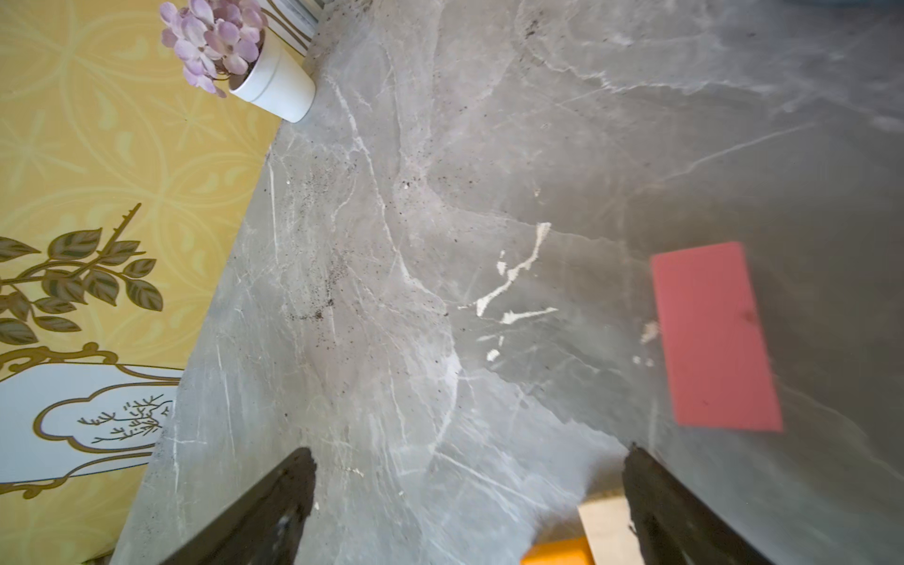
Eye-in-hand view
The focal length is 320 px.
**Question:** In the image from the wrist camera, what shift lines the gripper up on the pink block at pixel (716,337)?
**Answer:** Jog 8.8 centimeters right and 2.2 centimeters up.

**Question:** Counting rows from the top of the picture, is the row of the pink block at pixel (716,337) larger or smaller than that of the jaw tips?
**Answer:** The row number is smaller for the pink block at pixel (716,337).

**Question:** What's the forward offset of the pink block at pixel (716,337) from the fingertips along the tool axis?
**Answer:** 3.0 centimeters.

